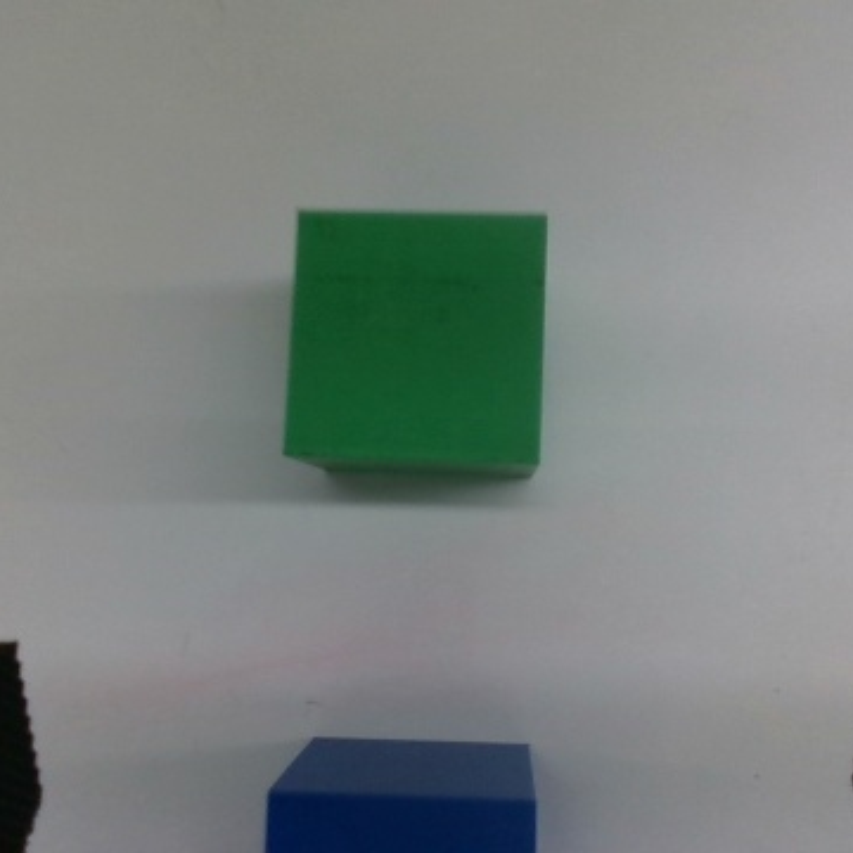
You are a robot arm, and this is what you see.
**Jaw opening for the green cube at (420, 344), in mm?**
My estimate is 48 millimetres.

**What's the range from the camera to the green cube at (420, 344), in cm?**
20.0 centimetres from the camera.

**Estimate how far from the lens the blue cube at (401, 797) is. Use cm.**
Maybe 19.4 centimetres.

